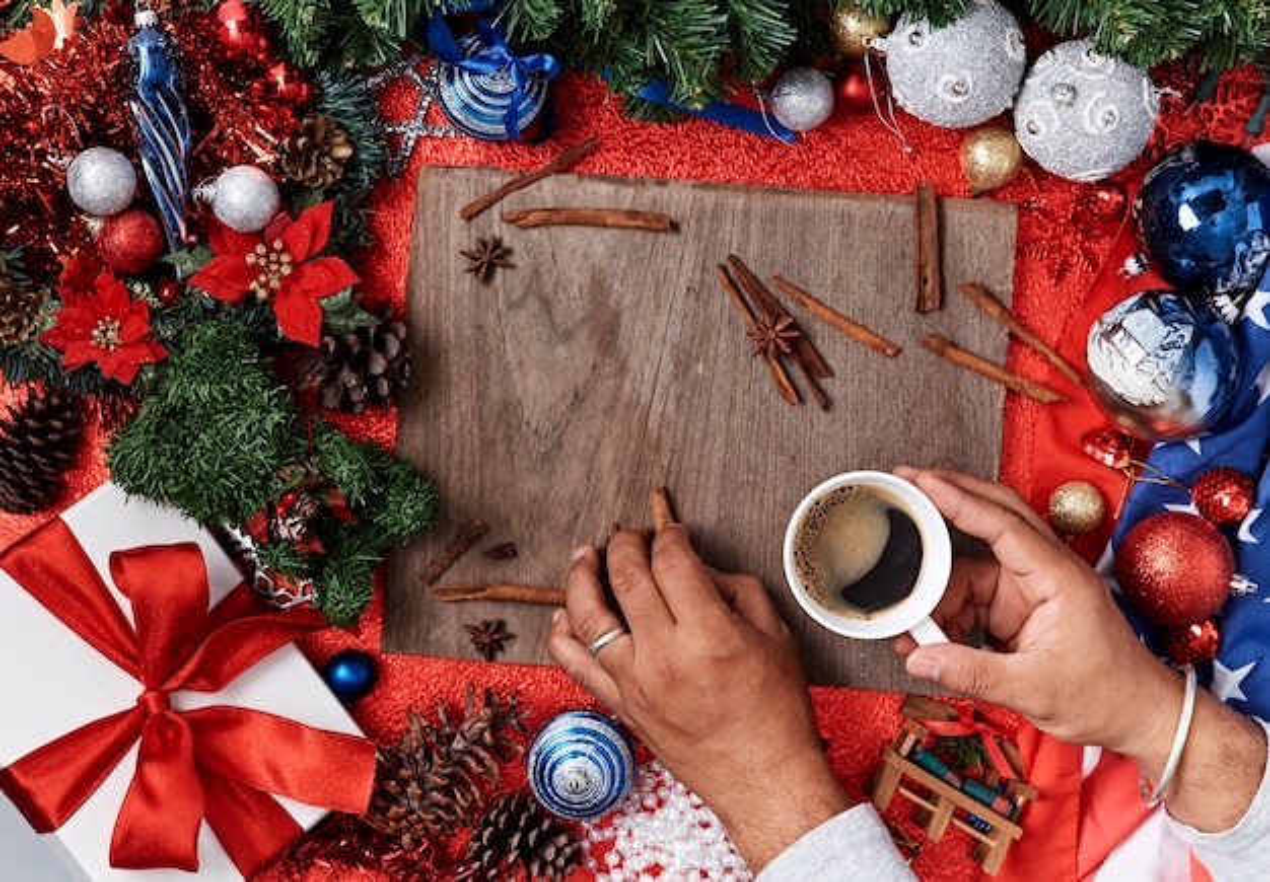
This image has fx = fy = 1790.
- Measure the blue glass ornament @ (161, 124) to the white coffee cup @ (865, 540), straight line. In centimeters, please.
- 39.1 centimetres
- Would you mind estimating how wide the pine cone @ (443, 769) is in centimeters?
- 5.5 centimetres
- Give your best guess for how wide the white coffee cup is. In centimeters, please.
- 7.9 centimetres
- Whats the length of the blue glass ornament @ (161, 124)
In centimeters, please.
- 11.6 centimetres
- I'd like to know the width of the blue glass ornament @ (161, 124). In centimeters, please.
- 2.6 centimetres
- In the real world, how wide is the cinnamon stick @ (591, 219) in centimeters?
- 0.8 centimetres
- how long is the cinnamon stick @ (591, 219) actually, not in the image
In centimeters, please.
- 8.7 centimetres
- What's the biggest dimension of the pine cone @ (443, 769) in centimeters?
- 9.7 centimetres
